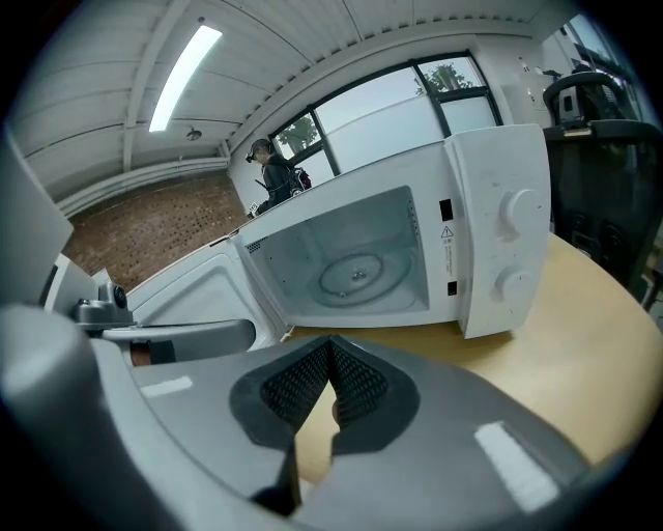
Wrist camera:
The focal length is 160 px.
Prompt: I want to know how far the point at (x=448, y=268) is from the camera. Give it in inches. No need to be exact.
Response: Depth: 6 in.

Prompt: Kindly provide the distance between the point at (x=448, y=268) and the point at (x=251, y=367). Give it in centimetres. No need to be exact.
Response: About 20 cm apart.

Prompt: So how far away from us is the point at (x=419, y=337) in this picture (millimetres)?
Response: 205 mm or so.

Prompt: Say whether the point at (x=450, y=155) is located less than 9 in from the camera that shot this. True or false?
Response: true

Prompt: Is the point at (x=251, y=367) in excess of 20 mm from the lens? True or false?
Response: true

